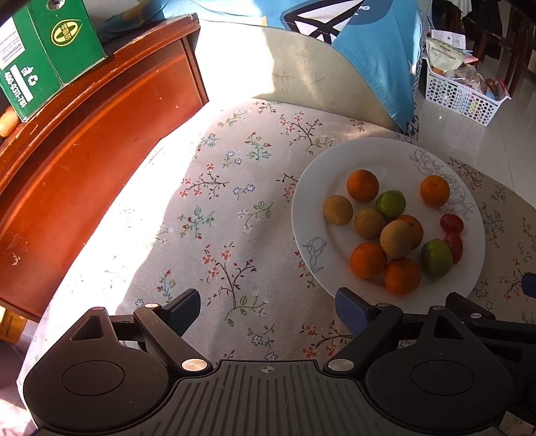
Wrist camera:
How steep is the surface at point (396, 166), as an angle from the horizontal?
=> about 14 degrees
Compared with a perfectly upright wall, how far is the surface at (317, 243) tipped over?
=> about 77 degrees
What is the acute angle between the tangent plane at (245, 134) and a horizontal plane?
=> about 0 degrees
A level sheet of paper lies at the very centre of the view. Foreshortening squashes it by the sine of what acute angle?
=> about 57 degrees
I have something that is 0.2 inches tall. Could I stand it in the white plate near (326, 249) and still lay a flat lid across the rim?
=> yes
